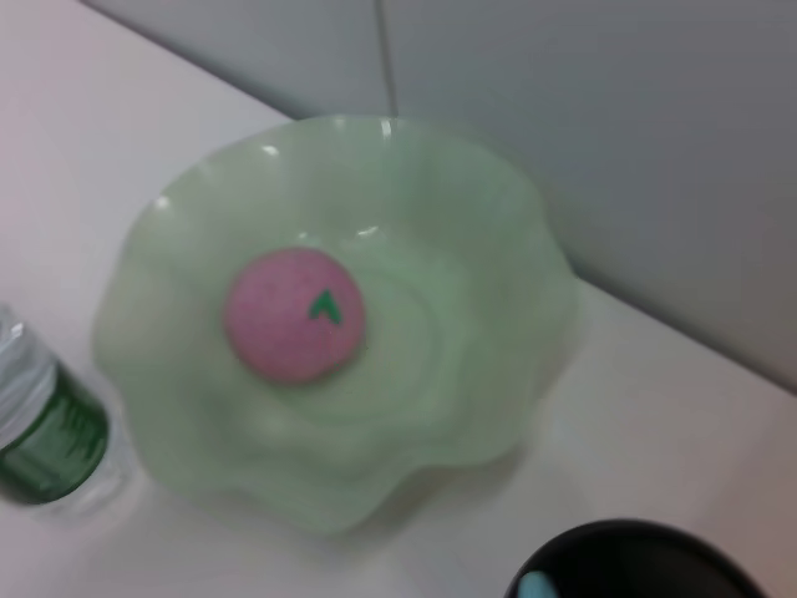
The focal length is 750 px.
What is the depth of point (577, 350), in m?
0.380
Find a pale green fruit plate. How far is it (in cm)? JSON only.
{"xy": [432, 221], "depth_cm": 40.3}
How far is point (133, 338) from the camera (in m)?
0.349
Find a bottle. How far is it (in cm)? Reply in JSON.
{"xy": [62, 464], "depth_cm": 31.3}
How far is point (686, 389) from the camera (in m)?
0.364
